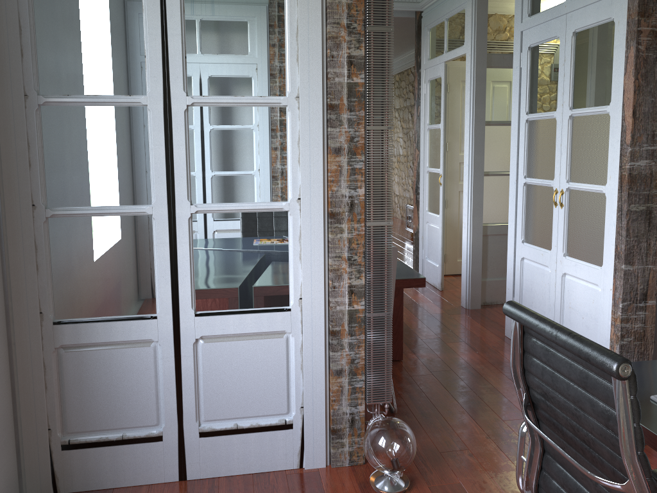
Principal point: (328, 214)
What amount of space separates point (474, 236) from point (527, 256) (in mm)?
954

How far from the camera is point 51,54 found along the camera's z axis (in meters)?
2.16

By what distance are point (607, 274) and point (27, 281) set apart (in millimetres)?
2817

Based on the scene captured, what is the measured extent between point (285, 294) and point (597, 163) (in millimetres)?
1935

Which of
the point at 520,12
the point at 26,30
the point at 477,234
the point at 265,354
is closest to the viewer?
the point at 26,30

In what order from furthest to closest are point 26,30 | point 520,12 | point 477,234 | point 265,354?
point 477,234 > point 520,12 > point 265,354 > point 26,30

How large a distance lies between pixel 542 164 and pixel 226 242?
2.32 m

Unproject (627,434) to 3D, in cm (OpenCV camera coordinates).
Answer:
(55, 41, 105)

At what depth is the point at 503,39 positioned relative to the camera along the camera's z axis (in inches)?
237

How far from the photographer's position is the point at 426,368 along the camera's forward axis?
11.9ft

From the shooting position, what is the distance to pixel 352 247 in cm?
241

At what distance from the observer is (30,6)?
212 centimetres

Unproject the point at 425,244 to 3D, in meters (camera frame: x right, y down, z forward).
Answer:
(1.01, 0.32, 5.95)

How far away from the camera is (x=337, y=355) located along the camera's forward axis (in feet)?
8.05

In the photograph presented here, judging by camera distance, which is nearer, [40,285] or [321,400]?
[40,285]

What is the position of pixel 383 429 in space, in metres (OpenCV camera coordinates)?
(0.22, 0.86, 2.29)

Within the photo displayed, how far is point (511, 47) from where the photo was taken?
237 inches

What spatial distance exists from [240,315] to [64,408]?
0.80 m

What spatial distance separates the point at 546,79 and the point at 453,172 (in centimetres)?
247

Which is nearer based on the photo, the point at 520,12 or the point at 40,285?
the point at 40,285

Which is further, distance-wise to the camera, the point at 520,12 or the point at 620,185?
the point at 520,12

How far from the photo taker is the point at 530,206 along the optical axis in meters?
3.87

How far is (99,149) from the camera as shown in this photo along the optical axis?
2224 millimetres
